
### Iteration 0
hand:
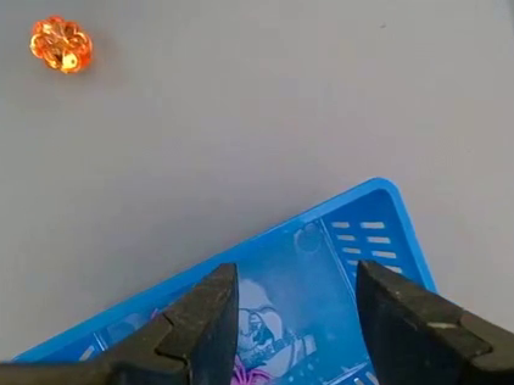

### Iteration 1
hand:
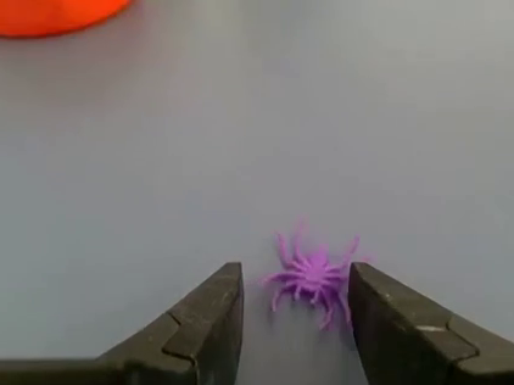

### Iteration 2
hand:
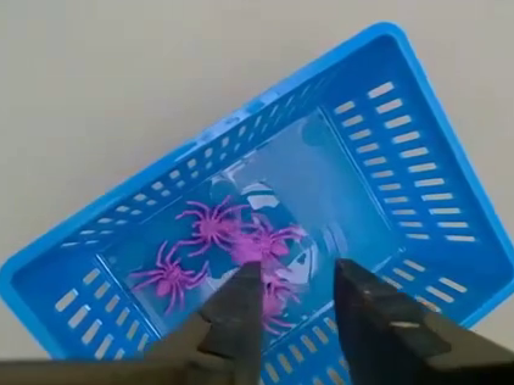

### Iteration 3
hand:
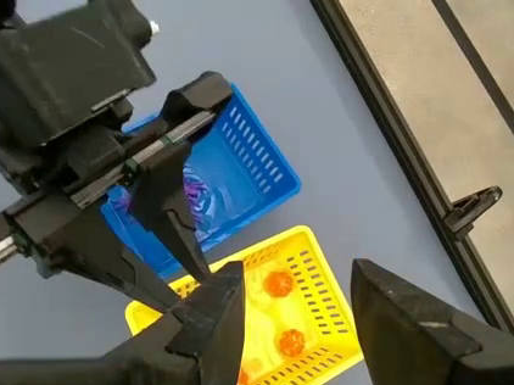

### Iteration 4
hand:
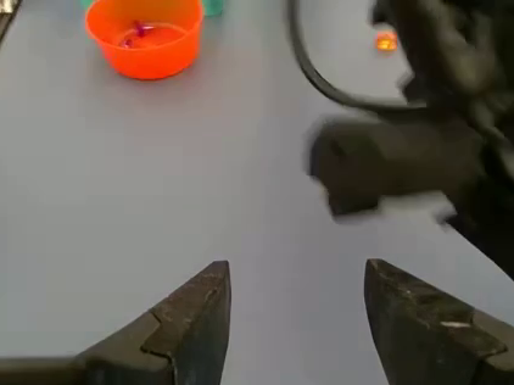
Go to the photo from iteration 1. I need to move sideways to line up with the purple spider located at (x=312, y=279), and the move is 0.2 in to the right.

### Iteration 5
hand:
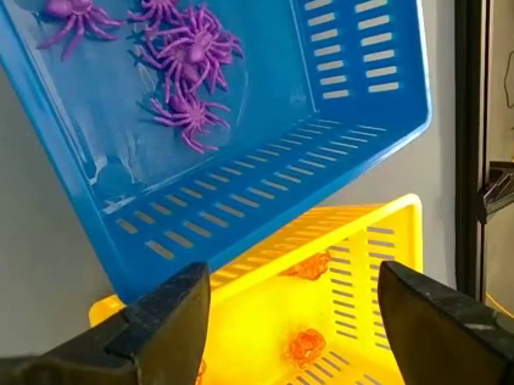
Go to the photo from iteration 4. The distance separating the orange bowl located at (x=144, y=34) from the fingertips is 16.9 in.
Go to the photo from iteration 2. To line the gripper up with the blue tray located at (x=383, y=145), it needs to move 1.7 in to the right.
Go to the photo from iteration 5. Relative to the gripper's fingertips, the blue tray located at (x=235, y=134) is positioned 0.8 in to the left, 1.1 in up and 3.2 in forward.
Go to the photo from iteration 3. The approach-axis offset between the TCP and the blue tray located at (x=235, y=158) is 10.8 in.
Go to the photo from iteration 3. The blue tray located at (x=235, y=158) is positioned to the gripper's left.
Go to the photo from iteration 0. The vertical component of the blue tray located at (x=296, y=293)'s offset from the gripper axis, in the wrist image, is 2.0 in down.
